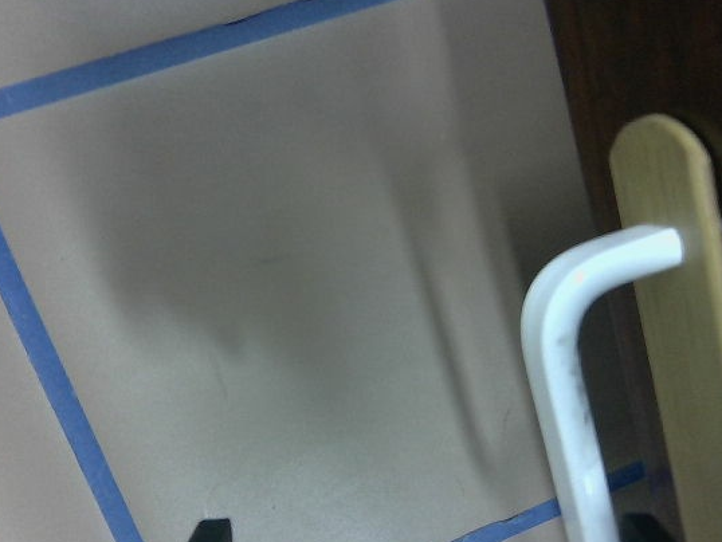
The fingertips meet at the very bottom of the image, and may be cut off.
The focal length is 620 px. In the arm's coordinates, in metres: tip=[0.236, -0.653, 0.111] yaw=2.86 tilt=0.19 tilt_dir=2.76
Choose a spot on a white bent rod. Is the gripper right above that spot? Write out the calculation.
White bent rod: pixel (562, 357)
Going straight down, the gripper lands at: (352, 405)
Offset right in the image ≈ 0.035 m
Offset up in the image ≈ 0.044 m
Image right, in the arm's axes = (cos(yaw), sin(yaw)) = (cos(2.86), sin(2.86)) = (-0.961, 0.278)
Image up, in the arm's axes = (-sin(yaw), cos(yaw)) = (-0.278, -0.961)
Move = offset right × image right + offset up × image up = 0.035 × (-0.961, 0.278) + 0.044 × (-0.278, -0.961) = (-0.046, -0.033) m
Target = tip + move = (0.236, -0.653) + (-0.046, -0.033) = (0.190, -0.686) m
Distance to move = √((-0.046)² + (-0.033)²) = 0.057 m
Lined up (within 0.02 m)? 0.057 ≥ 0.02, so no
